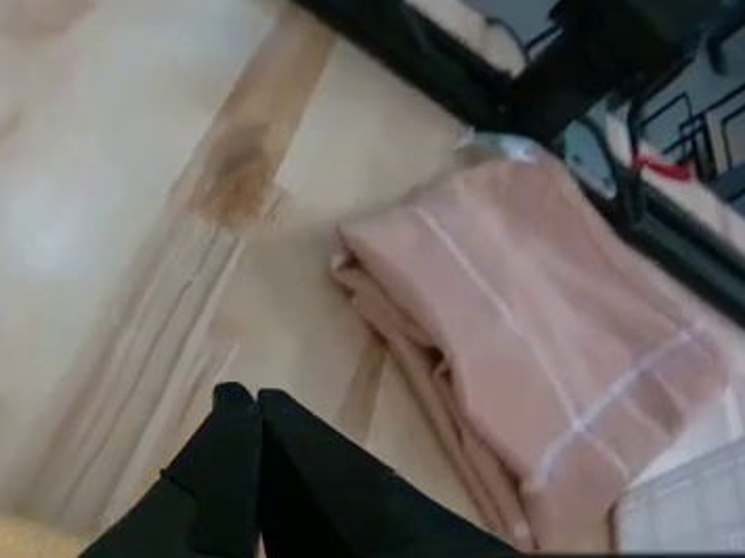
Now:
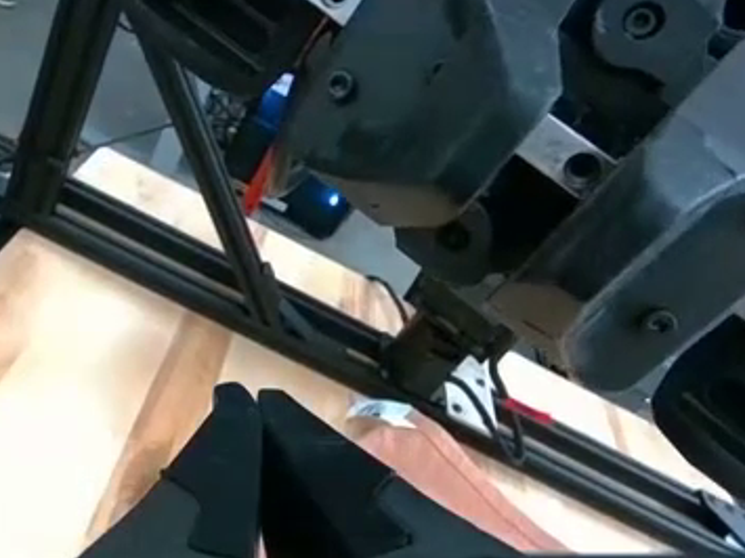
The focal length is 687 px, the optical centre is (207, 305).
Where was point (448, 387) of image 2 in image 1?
[571, 133]
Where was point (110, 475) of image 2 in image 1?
[198, 143]
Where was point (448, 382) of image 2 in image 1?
[574, 126]
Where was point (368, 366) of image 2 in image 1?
[485, 96]
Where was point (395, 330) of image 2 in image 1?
[517, 70]
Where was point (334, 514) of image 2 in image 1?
on the gripper
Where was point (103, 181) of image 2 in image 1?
out of view
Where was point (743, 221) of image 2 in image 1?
moved
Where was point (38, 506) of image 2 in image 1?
[118, 155]
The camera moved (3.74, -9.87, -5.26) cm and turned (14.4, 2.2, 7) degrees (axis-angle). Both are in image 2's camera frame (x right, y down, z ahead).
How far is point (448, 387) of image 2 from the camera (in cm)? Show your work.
Same point in image 1: (571, 133)
Lens distortion: small
Without the rotation = (571, 133) rotated by (-14.4, -2.2, -7) degrees = (513, 271)
Shift in y = 271 − 387 = -116 px
Pixels from centre = 271 − 305 = -34 px
Depth = (focal length × move down − pixels from centre × move ahead) / shift = (687 × (-9.87) − (-34) × (-5.26)) / (-116) = (-6780.69 − 178.84) / (-116) = -6959.53 / (-116) = 60.0 cm
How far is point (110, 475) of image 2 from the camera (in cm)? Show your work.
Same point in image 1: (198, 143)
Lens distortion: small
Without the rotation = (198, 143) rotated by (-14.4, -2.2, -7) degrees = (163, 322)
Shift in y = 322 − 475 = -153 px
Pixels from centre = 322 − 305 = 17 px
Depth = (focal length × move down − pixels from centre × move ahead) / shift = (687 × (-9.87) − 17 × (-5.26)) / (-153) = (-6780.69 − (-89.42)) / (-153) = -6691.27 / (-153) = 43.7 cm
